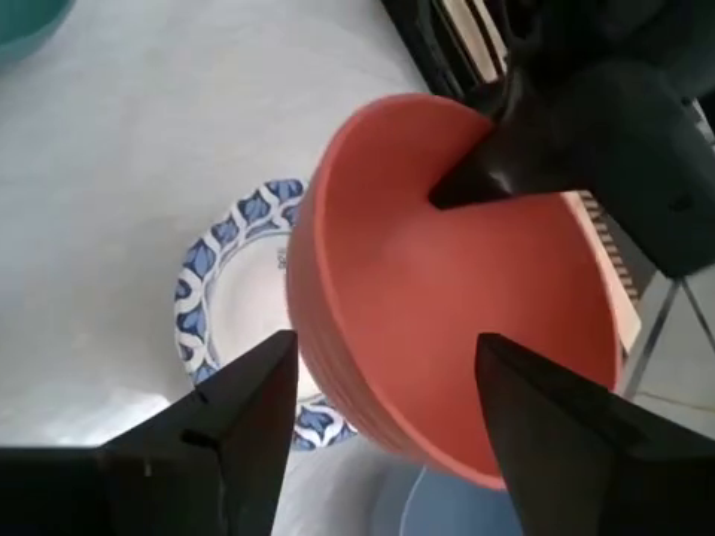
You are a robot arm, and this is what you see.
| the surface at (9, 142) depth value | 11.6 inches |
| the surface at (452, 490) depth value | 17.6 inches |
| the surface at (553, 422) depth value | 3.0 inches |
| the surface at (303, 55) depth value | 17.5 inches |
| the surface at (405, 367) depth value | 8.2 inches |
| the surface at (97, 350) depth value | 12.0 inches |
